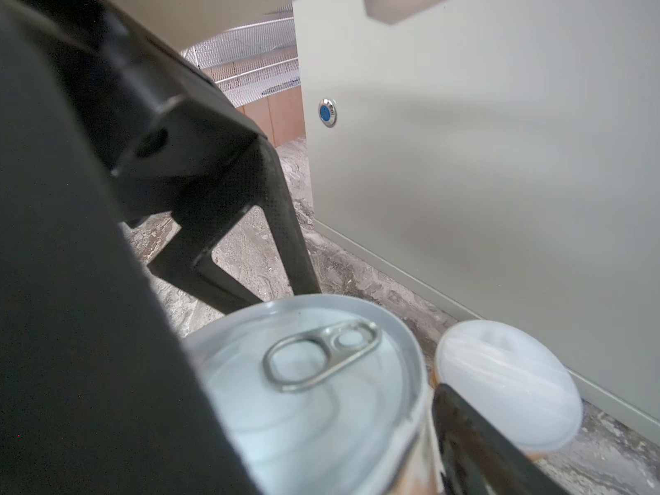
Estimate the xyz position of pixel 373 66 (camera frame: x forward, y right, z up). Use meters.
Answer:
(0.240, 0.036, 0.146)

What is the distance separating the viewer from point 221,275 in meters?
0.115

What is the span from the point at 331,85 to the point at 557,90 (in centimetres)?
18.3

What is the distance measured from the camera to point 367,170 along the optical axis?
0.303m

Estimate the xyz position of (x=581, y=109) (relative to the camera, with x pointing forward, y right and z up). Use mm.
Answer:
(169, 139, 72)

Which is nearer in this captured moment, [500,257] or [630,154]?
[630,154]

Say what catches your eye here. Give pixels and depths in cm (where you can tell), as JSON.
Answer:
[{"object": "white-lidded can", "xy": [508, 385], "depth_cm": 17.8}, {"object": "pull-tab can", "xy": [310, 385]}]

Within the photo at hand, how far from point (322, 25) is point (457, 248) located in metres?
0.232

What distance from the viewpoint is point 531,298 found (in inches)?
9.59

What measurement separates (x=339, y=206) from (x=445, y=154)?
0.517 feet

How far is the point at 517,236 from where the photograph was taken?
8.93 inches

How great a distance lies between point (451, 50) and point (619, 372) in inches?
9.76

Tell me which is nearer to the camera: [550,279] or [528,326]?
[550,279]

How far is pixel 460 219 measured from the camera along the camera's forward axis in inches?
10.00

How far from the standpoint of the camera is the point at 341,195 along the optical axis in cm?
35.3

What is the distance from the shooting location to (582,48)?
0.514 ft

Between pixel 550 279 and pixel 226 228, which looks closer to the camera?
pixel 226 228

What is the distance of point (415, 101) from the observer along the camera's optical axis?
9.06 inches
